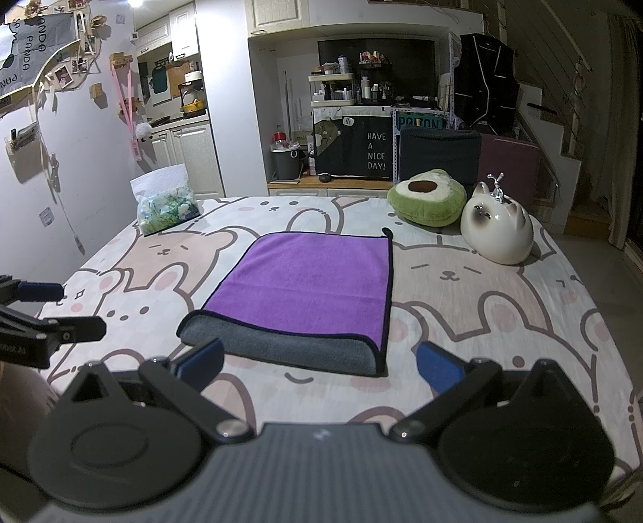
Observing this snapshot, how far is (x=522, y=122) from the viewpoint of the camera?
1.572 metres

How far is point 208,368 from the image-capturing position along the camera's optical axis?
11.2 centimetres

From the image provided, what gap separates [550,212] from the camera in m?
1.905

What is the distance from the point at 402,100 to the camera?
207.0cm

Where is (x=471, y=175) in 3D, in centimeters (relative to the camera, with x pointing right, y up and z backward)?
(70.6, 46.0, -122.3)

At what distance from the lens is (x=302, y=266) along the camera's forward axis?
0.545 m

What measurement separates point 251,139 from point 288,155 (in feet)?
1.098

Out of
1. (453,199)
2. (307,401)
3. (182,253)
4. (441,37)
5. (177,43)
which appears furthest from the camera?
(177,43)

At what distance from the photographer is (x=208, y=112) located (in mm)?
2091

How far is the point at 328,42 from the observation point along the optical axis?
1.917m

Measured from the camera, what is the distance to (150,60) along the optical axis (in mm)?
2201

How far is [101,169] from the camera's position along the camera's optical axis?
91.6cm

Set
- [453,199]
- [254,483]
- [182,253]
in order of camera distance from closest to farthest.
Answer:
[254,483] → [453,199] → [182,253]

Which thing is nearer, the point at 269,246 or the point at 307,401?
the point at 307,401

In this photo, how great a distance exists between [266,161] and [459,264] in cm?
214.1

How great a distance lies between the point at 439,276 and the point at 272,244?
1.104ft

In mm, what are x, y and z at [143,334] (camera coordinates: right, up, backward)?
(-298, -102, -430)

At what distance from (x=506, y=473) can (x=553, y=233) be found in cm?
277.4

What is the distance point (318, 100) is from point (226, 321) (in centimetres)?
209.5

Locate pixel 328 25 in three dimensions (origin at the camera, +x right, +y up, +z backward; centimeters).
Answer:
(5.2, 171.0, -153.1)

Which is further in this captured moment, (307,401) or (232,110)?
(232,110)

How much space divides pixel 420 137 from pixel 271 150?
1.482 metres

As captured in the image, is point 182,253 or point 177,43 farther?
point 177,43
